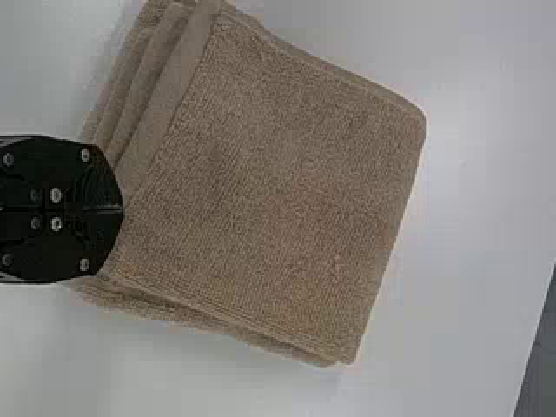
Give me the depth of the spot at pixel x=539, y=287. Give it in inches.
Estimated at 14.1 in.
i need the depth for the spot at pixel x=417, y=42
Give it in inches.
About 13.1 in.
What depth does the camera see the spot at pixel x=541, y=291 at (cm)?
It's roughly 35.8 cm from the lens.
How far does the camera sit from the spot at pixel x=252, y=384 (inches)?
9.9 in from the camera.
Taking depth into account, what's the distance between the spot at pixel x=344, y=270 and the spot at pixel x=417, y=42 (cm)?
They're about 21.6 cm apart.
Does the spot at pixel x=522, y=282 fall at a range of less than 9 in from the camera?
no
